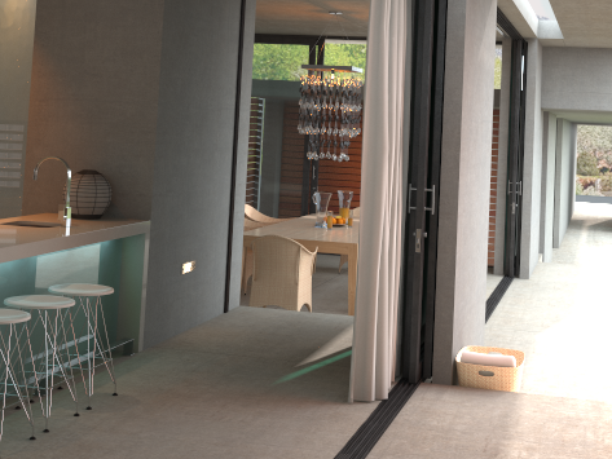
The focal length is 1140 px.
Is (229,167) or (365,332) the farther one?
(229,167)

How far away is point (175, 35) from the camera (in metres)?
8.30

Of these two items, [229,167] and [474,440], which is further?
[229,167]

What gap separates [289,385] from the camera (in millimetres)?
7411

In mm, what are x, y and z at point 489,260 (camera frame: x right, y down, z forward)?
(3199, 525, 20242)

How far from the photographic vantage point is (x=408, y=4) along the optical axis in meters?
7.51

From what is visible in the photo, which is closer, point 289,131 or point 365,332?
point 365,332

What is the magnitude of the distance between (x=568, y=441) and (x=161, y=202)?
336 cm

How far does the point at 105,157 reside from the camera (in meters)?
8.23

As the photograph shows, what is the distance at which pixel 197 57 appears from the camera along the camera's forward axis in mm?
8791

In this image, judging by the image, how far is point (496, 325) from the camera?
39.2 ft

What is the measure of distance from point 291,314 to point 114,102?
2.76 metres

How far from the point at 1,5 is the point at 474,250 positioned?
13.6 feet

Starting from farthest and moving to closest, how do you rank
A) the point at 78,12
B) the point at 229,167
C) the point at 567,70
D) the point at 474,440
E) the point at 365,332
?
the point at 567,70 → the point at 229,167 → the point at 78,12 → the point at 365,332 → the point at 474,440

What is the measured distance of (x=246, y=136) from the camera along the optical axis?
10.2 metres

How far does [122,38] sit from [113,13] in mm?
194

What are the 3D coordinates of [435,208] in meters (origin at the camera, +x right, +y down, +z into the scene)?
(0.86, -0.14, 7.68)

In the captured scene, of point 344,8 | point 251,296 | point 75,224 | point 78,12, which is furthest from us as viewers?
point 344,8

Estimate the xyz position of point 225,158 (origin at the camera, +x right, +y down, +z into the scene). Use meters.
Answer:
(-0.67, -0.60, 9.66)

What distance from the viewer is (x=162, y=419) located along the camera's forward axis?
6481mm

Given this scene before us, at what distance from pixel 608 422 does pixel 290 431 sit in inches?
76.9

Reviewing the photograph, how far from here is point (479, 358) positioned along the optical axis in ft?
25.3

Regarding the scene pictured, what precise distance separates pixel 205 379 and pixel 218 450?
5.06 ft
